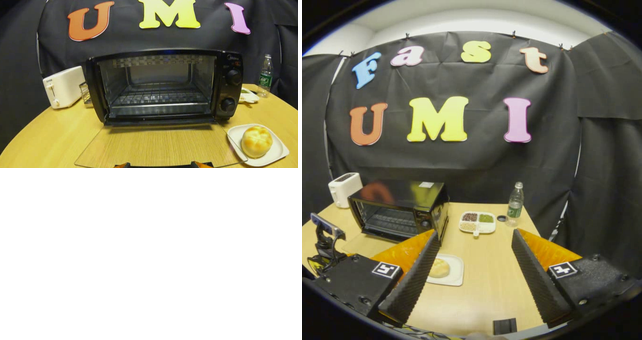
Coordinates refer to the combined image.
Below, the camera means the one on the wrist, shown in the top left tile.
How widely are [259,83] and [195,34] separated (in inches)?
17.00

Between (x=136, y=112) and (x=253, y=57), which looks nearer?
(x=136, y=112)

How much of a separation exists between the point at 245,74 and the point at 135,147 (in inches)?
32.06

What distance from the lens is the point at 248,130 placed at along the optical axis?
0.619ft

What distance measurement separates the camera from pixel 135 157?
19.9 cm

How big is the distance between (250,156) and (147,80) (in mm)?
422

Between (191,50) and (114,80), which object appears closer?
(191,50)

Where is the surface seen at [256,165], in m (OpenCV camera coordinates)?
(0.184, 0.146, 0.116)

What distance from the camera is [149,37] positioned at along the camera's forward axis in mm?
644

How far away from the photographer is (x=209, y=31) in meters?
0.62

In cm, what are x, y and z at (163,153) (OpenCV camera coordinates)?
(2.6, 14.4, 20.5)

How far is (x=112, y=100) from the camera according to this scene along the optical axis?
32.7 cm

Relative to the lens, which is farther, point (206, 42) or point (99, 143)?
point (206, 42)

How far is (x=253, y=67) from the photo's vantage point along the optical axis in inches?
25.64

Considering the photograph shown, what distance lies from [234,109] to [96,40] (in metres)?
0.73

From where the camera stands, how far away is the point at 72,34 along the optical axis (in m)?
0.64

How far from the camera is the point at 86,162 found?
189 millimetres
